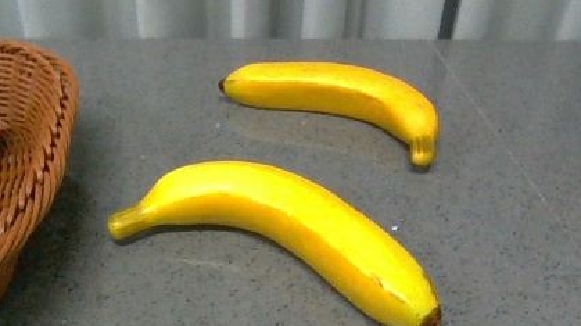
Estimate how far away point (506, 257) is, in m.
0.33
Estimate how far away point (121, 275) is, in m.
0.32
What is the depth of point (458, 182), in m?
0.39
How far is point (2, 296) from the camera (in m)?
0.29
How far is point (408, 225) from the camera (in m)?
0.35
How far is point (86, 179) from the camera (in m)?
0.41
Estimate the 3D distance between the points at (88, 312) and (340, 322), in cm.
13.6
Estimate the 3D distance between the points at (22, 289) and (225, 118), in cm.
23.1
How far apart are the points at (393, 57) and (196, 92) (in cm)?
22.9
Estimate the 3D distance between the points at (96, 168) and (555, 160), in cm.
35.4
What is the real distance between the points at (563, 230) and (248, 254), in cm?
20.5
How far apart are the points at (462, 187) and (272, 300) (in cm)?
17.9
